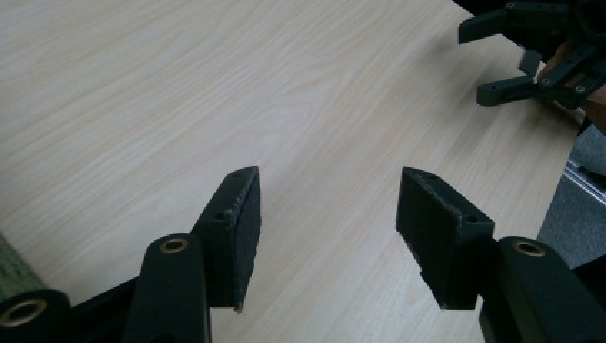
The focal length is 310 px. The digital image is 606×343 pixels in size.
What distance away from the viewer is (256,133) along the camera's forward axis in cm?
26.3

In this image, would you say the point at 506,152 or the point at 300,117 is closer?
the point at 300,117

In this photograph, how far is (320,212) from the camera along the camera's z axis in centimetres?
24.4

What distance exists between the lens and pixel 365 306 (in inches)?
8.68

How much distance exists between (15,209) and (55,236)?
0.033 meters

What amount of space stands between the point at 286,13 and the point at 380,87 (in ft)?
0.429

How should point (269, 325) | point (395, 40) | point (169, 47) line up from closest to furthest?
1. point (269, 325)
2. point (169, 47)
3. point (395, 40)

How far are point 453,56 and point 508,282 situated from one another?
14.03 inches

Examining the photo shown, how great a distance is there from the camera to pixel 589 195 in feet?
3.739

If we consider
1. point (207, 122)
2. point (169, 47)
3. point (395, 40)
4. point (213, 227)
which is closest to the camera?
point (213, 227)

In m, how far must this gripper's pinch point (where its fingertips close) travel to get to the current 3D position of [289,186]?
0.138

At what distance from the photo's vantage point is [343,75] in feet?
1.017

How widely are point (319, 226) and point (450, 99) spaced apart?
0.204 m

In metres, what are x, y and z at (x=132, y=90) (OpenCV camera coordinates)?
(-0.142, -0.067, 0.257)

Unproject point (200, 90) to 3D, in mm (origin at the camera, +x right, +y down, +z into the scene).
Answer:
(-88, -70, 271)

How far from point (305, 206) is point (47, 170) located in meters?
0.187

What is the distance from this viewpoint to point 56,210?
0.684ft

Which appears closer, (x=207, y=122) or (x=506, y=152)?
(x=207, y=122)

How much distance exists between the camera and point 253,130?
26.4 cm

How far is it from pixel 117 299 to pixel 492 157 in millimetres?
328

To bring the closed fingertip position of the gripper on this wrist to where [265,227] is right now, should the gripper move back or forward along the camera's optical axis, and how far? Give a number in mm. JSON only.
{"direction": "forward", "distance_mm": 118}

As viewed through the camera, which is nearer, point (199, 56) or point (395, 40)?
point (199, 56)

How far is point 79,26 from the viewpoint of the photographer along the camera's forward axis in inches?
10.80

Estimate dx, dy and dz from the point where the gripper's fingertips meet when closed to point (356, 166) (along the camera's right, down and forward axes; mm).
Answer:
(37, -10, 155)

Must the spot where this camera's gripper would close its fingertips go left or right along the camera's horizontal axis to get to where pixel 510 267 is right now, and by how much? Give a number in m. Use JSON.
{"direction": "right", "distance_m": 0.031}

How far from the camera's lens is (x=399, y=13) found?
0.368 meters

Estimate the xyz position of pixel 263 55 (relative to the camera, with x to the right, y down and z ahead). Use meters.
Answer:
(-0.037, -0.113, 0.302)
